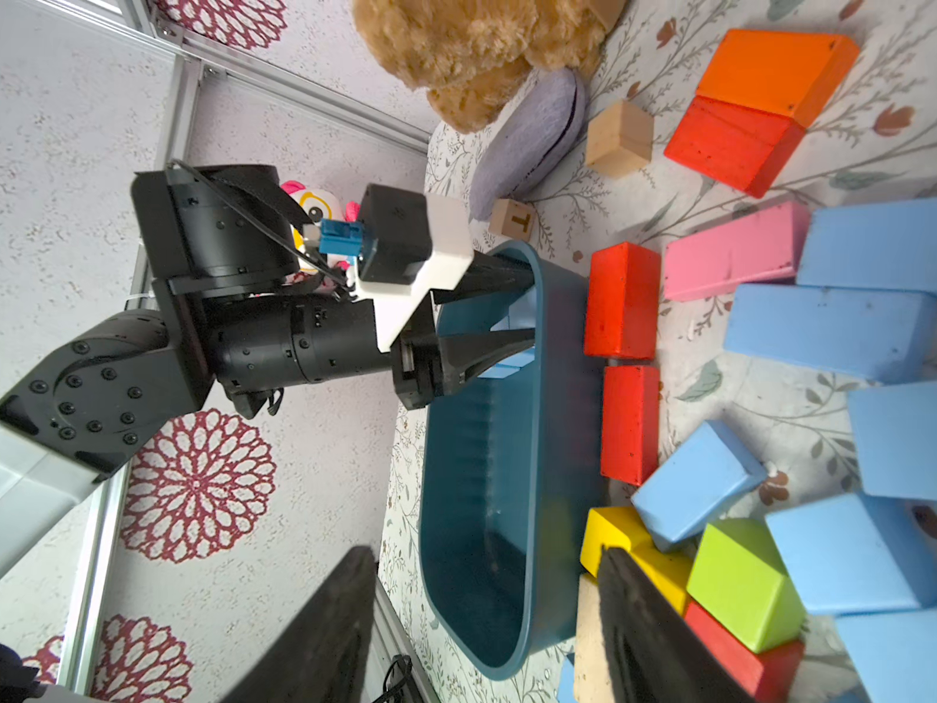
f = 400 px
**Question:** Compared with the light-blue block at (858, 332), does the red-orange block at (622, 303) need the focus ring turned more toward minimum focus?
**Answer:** No

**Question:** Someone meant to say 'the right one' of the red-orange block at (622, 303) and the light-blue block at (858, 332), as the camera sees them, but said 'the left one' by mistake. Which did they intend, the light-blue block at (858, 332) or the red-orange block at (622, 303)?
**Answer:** The light-blue block

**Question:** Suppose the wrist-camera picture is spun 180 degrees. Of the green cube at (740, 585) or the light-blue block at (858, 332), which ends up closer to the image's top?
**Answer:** The green cube

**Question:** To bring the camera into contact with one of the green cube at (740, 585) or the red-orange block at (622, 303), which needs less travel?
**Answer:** The green cube

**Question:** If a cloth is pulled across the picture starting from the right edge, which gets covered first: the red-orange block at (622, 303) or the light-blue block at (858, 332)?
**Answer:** The light-blue block

